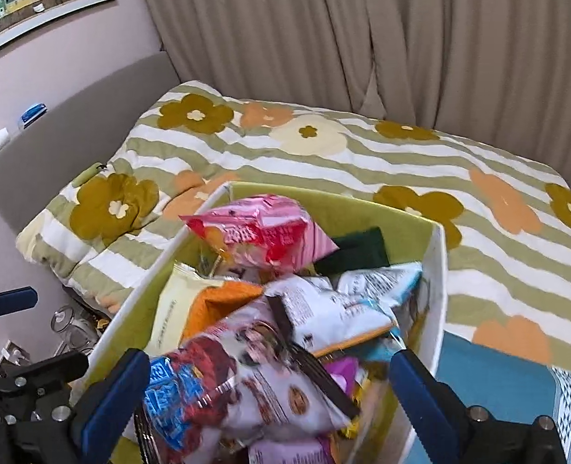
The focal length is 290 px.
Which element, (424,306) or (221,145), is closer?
(424,306)

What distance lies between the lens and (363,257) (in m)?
0.28

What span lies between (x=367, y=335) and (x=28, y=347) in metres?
1.25

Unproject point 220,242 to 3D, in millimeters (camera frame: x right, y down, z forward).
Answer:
(-53, 8, 228)

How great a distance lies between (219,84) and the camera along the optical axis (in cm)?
128.6

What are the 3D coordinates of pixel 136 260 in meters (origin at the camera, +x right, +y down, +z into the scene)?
(-0.385, 0.064, 0.664)

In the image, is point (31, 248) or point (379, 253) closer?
point (379, 253)

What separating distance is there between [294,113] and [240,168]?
1.370ft

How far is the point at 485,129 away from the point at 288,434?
4.696 feet

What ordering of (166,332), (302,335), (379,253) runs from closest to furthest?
(302,335) → (166,332) → (379,253)

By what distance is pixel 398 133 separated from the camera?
997 millimetres

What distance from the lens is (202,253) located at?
311 mm

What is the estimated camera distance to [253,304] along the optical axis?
0.20 m

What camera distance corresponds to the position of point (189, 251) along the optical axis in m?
0.30

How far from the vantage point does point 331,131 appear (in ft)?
3.16

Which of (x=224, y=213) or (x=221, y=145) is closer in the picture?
(x=224, y=213)

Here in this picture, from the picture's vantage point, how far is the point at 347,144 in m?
0.92

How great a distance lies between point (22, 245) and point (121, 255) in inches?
14.52

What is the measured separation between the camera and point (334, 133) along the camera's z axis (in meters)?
0.96

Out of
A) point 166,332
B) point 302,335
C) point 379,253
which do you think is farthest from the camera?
point 379,253

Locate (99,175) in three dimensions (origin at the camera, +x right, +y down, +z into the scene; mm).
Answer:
(-585, -203, 760)

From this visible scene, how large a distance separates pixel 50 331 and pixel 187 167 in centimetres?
88.2

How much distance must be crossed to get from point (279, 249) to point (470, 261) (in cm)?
49.9
